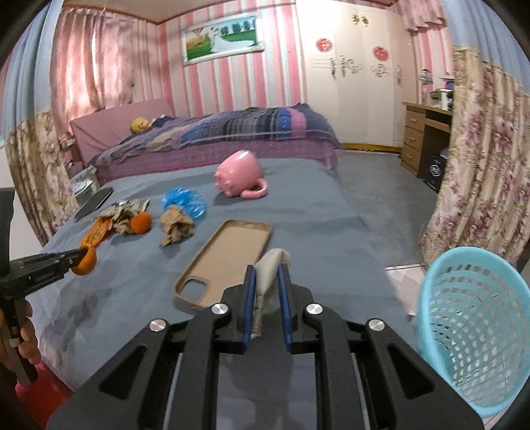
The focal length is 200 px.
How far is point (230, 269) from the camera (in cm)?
22.7
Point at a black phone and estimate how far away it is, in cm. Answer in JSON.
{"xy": [102, 194], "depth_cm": 45.2}
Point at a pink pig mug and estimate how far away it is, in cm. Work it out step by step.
Location: (240, 172)
Edges: (215, 186), (261, 169)
Size in the image = √((261 - 215)² + (186 - 169)²) = 49 px
Physical size ≈ 9.3 cm
Depth = focal length · physical size / size in the image = 200 · 9.3 / 49 = 38.0 cm
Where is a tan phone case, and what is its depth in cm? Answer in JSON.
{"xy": [238, 244], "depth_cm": 26.3}
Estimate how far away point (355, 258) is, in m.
0.222
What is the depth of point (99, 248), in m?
0.274
